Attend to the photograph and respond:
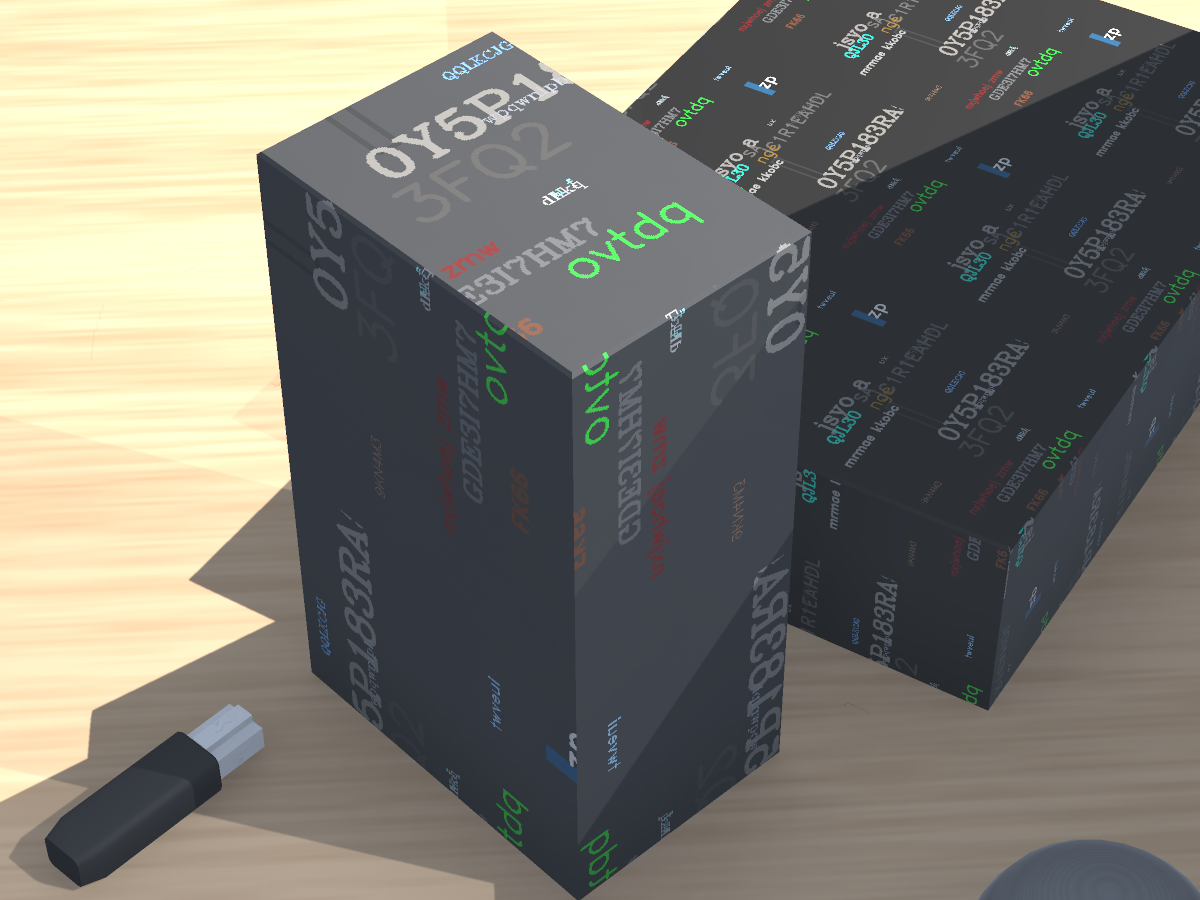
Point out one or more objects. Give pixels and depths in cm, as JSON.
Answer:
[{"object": "plug", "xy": [151, 796], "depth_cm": 64.6}]

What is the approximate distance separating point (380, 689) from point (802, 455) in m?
0.12

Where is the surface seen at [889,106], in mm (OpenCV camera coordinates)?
(80, -95, 769)

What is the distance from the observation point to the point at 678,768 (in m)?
0.64

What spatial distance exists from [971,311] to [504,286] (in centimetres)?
19.3

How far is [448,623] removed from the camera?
61.9 centimetres

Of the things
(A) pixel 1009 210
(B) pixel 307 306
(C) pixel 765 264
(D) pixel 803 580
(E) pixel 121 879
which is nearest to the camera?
(C) pixel 765 264

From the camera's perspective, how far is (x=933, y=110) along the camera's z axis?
0.77 metres

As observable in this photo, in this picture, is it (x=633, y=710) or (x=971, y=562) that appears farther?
(x=971, y=562)

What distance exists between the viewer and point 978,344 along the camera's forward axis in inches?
27.36

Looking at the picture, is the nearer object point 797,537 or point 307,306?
point 307,306

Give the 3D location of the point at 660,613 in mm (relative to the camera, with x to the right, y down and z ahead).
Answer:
(13, 35, 597)

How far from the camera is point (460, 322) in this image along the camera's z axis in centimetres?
55.0

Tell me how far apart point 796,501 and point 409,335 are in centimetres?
13.9

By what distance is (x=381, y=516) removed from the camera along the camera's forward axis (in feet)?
2.03

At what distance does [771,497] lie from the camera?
1.984ft

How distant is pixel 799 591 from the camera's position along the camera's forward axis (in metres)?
0.69

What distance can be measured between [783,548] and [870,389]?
77 mm
